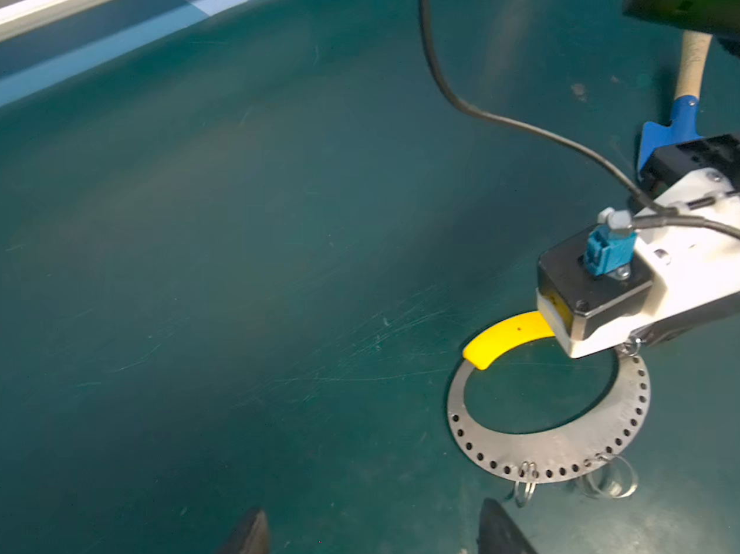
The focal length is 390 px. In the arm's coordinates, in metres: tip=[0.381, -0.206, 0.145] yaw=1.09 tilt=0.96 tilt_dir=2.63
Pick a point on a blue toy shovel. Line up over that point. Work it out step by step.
Blue toy shovel: at (681, 112)
Going straight down, the gripper lands at: (354, 523)
Error right in the image ~ 0.276 m
Error up in the image ~ 0.284 m
Image right, in the arm's axes = (cos(yaw), sin(yaw)) = (cos(1.09), sin(1.09)) = (0.462, 0.887)
Image up, in the arm's axes = (-sin(yaw), cos(yaw)) = (-0.887, 0.462)
Move = error right * image right + error up * image up = 0.276 * (0.462, 0.887) + 0.284 * (-0.887, 0.462) = (-0.124, 0.376) m
New position = tip + move = (0.381, -0.206) + (-0.124, 0.376) = (0.257, 0.170) m
Length of the move = sqrt((-0.124)**2 + 0.376**2) = 0.396 m
Already lined up (within 0.02 m)? 0.396 >= 0.02, so no
